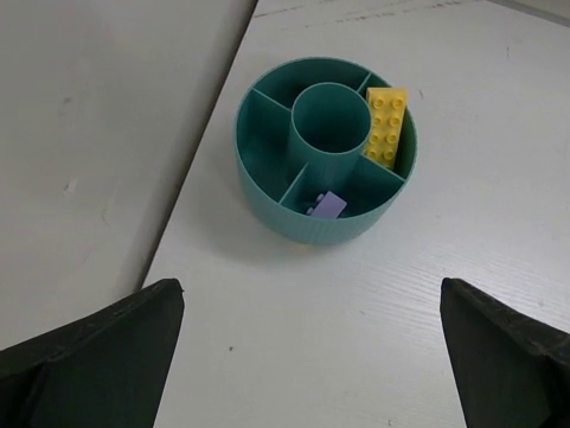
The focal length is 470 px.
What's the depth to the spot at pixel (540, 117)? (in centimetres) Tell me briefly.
From the viewpoint of this photo, the spot at pixel (540, 117) is 50.4 cm away.
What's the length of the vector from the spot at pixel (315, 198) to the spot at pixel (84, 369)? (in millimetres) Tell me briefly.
Straight-line distance, the spot at pixel (315, 198) to the spot at pixel (84, 369): 330 mm.
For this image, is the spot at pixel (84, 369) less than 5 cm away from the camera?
nope
